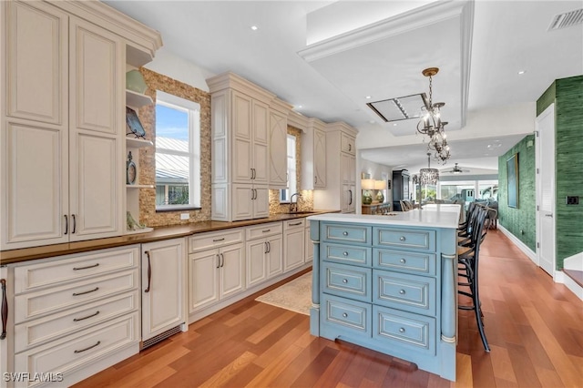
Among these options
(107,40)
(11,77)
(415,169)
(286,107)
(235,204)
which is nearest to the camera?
(11,77)

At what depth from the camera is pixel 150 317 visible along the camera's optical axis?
224 centimetres

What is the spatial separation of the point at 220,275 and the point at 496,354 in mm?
2598

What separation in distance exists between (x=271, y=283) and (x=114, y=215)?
2.34 metres

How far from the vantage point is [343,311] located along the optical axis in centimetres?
231

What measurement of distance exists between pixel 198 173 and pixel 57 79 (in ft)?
5.68

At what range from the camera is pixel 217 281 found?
115 inches

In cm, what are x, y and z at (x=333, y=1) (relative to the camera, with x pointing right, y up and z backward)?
(36, 162, -226)

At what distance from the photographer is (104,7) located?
212cm

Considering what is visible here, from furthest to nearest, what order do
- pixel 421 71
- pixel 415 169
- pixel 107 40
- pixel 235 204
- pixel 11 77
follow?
1. pixel 415 169
2. pixel 235 204
3. pixel 421 71
4. pixel 107 40
5. pixel 11 77

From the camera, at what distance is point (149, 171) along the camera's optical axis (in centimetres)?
294

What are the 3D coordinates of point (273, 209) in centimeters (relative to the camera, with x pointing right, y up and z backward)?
(-32, -29, -486)

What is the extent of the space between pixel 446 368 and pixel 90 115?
10.6 feet

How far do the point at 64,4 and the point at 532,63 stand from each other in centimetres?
492

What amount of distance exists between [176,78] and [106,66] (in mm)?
1074

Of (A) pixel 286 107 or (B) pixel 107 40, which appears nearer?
(B) pixel 107 40

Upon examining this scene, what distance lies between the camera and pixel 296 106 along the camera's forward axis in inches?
195

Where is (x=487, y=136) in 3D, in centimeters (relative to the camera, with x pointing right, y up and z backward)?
(381, 112, -520)

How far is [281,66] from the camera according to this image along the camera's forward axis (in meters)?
3.42

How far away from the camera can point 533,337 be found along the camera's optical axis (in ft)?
7.88

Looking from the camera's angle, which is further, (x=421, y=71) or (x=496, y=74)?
(x=496, y=74)

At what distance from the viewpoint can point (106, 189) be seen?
2174 millimetres

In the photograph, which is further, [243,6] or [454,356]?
[243,6]
